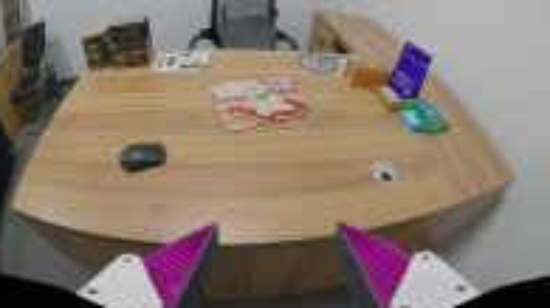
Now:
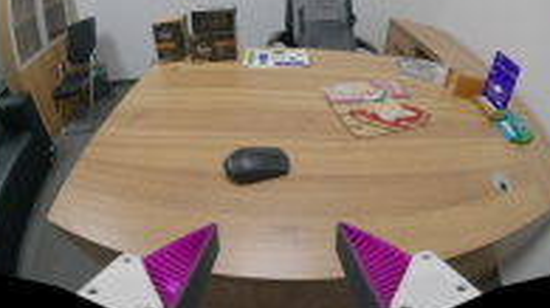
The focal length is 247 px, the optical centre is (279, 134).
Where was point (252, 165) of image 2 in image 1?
[139, 157]
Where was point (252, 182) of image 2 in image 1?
[138, 170]
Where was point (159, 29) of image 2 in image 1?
[87, 42]
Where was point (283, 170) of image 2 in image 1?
[161, 161]
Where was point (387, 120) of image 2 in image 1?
[263, 114]
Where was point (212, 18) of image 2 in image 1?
[128, 30]
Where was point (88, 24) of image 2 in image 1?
[39, 27]
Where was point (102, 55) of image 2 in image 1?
[52, 56]
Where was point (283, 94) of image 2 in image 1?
[177, 96]
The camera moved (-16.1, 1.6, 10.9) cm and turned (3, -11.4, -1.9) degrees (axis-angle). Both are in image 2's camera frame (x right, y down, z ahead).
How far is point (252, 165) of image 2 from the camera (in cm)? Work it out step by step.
Match in image 1: (139, 157)
Lens distortion: too large to triangulate
Estimated depth: about 38.9 cm
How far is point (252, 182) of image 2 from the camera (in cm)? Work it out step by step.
Match in image 1: (138, 170)
Lens distortion: too large to triangulate
Estimated depth: about 39.2 cm
